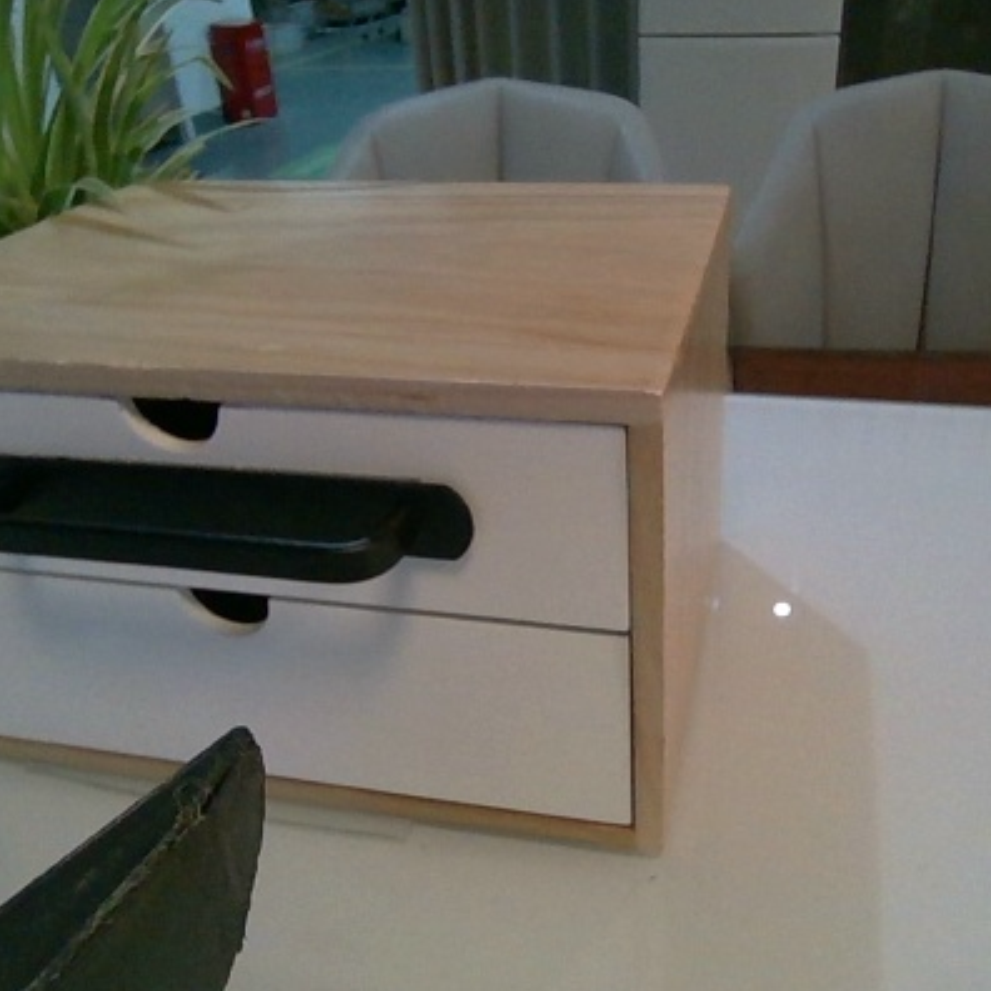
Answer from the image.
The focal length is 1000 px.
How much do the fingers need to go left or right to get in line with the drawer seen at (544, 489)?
Lining my fingers up with the drawer seen at (544, 489) takes a sideways move of 0.024m to the left.

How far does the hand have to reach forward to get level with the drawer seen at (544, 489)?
Ignoring sideways offset, the drawer seen at (544, 489) is ahead of the fingertips along the tool axis by 0.215m.

